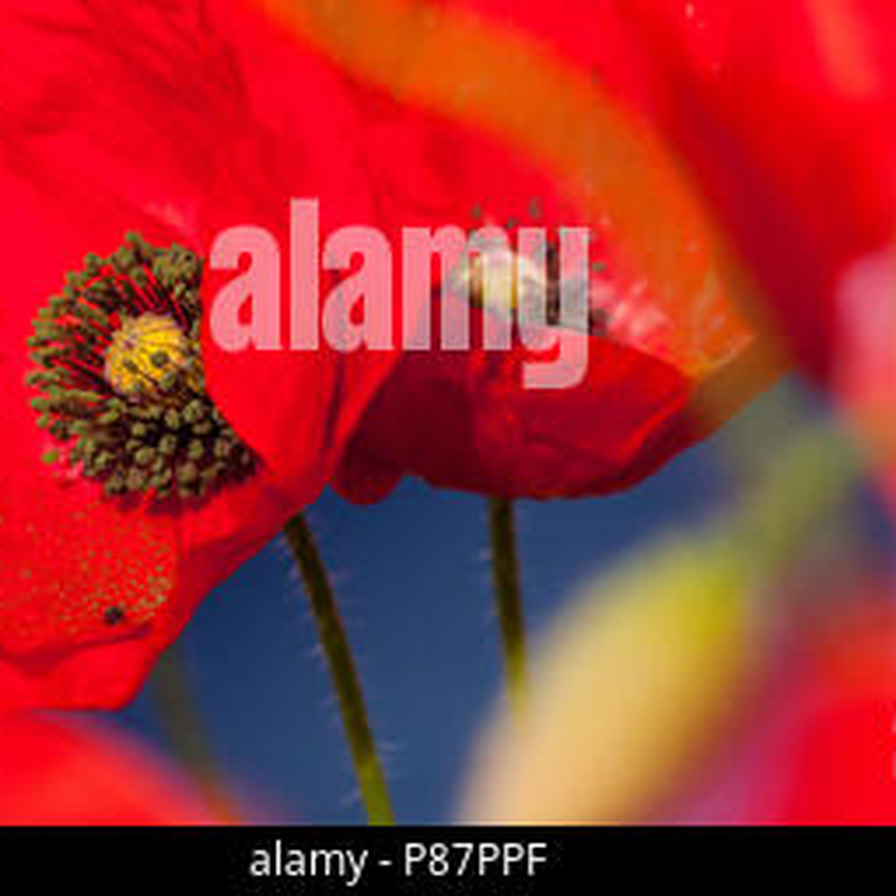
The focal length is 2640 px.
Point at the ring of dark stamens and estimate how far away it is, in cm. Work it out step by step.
Pixel: (138, 418)
Edge pixels: (96, 257), (166, 498)
Size in pixels = sqrt((166 - 96)^2 + (498 - 257)^2) = 251 px
Physical size ≈ 2.2 cm
Depth = focal length * physical size / size in pixels = 2640 * 2.2 / 251 = 23.1 cm
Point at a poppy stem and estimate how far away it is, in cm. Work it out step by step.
Pixel: (341, 670)
Edge pixels: (295, 516), (386, 824)
Size in pixels = sqrt((386 - 295)^2 + (824 - 516)^2) = 321 px
Physical size ≈ 2.7 cm
Depth = focal length * physical size / size in pixels = 2640 * 2.7 / 321 = 22.2 cm
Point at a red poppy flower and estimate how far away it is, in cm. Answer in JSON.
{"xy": [33, 302], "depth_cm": 23.3}
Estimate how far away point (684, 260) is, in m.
0.221
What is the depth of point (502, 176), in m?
0.223
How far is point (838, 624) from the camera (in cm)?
22.2
